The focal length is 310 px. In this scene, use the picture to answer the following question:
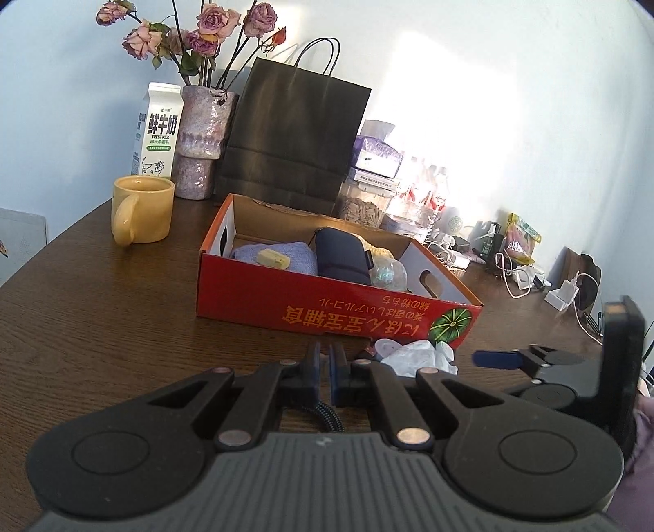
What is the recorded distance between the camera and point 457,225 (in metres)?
0.80

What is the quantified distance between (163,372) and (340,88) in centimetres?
59.3

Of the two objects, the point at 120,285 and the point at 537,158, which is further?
the point at 537,158

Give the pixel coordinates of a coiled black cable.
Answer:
(329, 413)

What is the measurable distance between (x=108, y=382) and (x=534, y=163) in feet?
3.89

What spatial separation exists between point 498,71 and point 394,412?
3.294 feet

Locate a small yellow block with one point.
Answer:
(272, 257)

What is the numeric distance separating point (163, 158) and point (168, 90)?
0.14 m

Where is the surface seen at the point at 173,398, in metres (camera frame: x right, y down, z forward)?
(-0.042, 0.035, 0.073)

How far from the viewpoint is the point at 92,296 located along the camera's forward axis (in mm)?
251

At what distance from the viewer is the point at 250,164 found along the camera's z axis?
23.23 inches

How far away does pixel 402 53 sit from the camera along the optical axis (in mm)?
612

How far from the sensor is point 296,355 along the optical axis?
0.28 m

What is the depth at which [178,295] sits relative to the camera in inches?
12.10

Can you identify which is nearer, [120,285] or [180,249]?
[120,285]

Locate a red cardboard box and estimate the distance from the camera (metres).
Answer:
[327, 315], 0.306 metres

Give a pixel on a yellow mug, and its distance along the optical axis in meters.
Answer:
(143, 208), 0.348 meters

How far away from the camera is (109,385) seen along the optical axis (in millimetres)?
179

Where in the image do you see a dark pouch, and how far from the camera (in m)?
[342,255], 0.365 m

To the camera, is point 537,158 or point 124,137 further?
point 537,158

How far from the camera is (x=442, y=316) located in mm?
336

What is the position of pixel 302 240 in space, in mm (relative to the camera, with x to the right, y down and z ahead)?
(-36, -54, 504)
